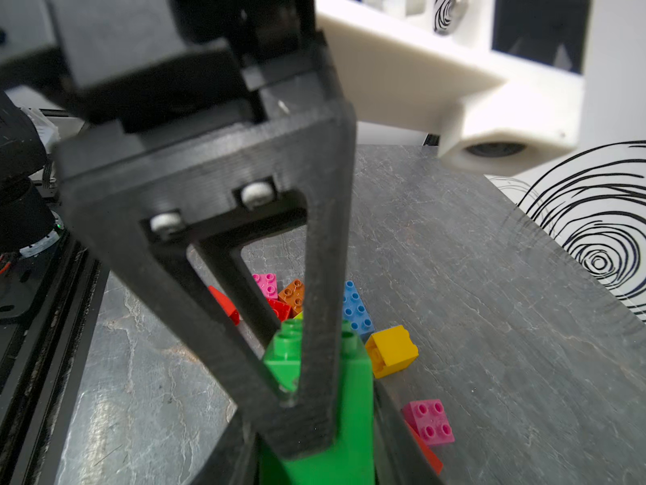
The segment joining the yellow brick seen at x=392, y=350 and point x=145, y=282 has a length of 0.25 metres.
The depth at the yellow brick seen at x=392, y=350 is 0.27 metres.
Along the camera's viewing axis, the blue brick seen at x=356, y=309 is 0.30 metres out.
Seen from the camera, point x=47, y=226 lies at a depth of 0.29 metres.
